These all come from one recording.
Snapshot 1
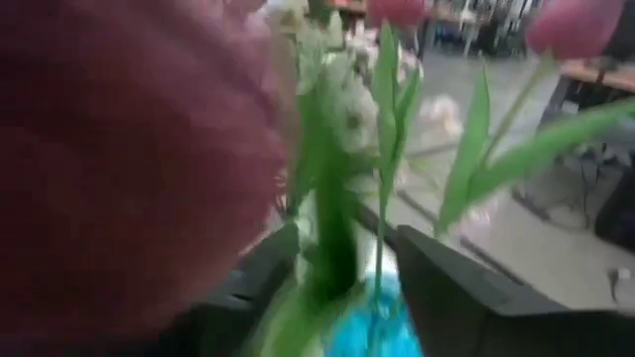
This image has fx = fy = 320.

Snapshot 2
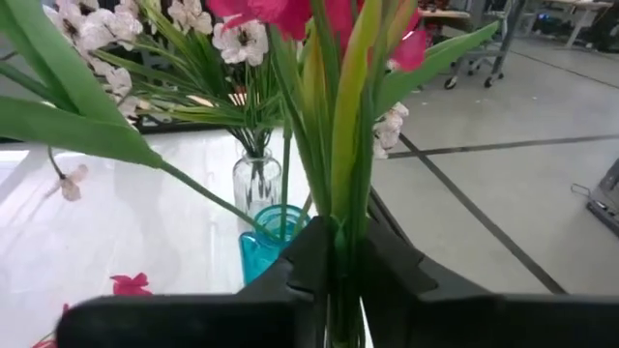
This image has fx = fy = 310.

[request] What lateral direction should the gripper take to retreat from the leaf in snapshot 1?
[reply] left
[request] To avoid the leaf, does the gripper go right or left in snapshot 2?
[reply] right
